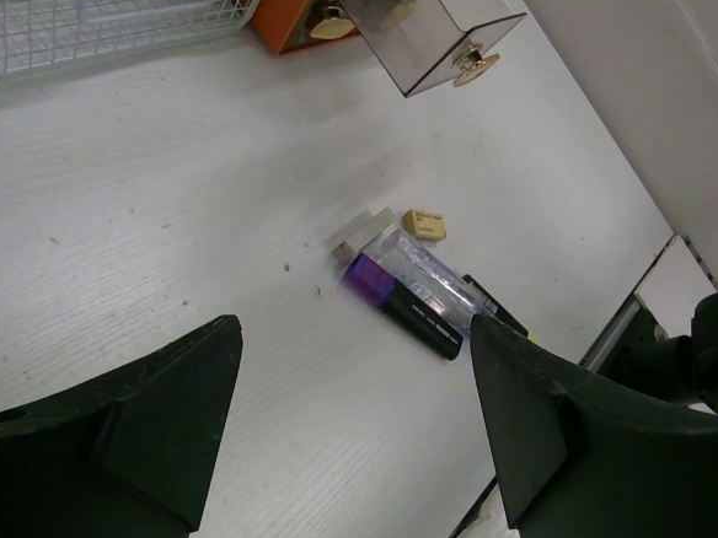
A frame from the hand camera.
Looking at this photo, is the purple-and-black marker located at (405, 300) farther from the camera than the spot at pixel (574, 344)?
no
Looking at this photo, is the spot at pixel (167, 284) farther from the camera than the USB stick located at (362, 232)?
no
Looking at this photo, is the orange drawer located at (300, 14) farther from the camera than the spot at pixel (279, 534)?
yes
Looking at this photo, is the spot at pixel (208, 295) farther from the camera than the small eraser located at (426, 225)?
no
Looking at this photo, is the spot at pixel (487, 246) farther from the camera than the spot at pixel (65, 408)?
yes
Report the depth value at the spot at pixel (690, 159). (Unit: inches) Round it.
roughly 25 inches
